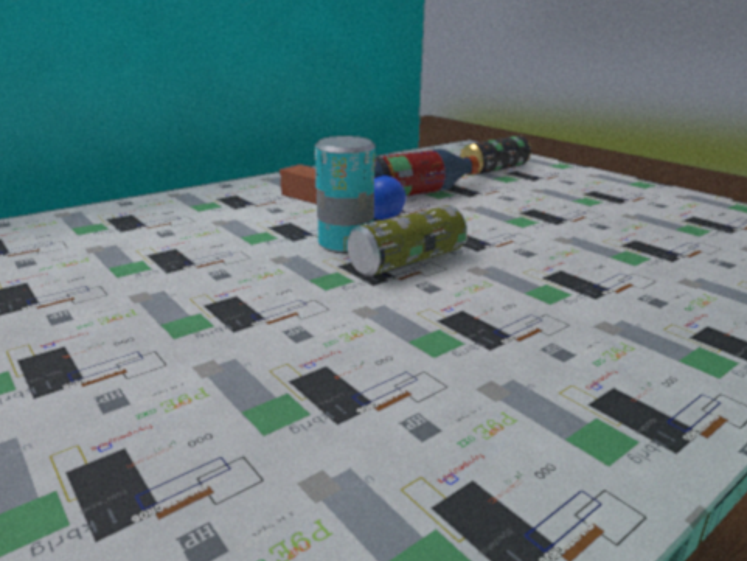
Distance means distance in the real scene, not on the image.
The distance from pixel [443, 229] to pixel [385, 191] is 13.7 cm.
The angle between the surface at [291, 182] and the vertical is 1°.
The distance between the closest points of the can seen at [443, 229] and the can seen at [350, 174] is 2.2 cm.
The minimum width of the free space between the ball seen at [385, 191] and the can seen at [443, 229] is 7.6 cm.
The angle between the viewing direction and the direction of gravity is 65°.
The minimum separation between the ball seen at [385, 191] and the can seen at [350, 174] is 4.6 cm.
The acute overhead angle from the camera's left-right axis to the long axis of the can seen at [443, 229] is 37°.
